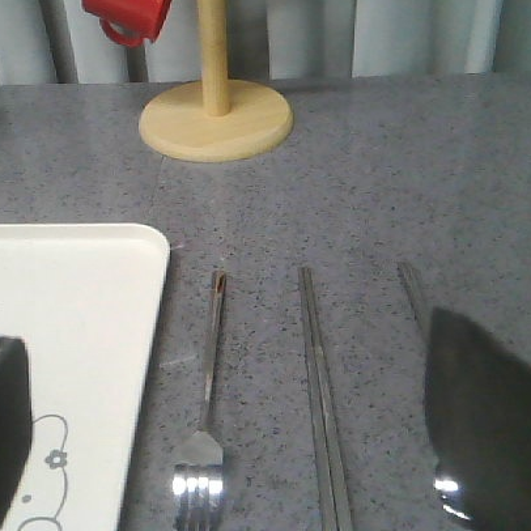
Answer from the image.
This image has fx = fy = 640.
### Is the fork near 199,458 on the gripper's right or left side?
left

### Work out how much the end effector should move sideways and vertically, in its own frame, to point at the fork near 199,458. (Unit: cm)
left 1.4 / down 16.6

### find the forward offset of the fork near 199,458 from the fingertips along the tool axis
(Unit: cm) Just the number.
16.4

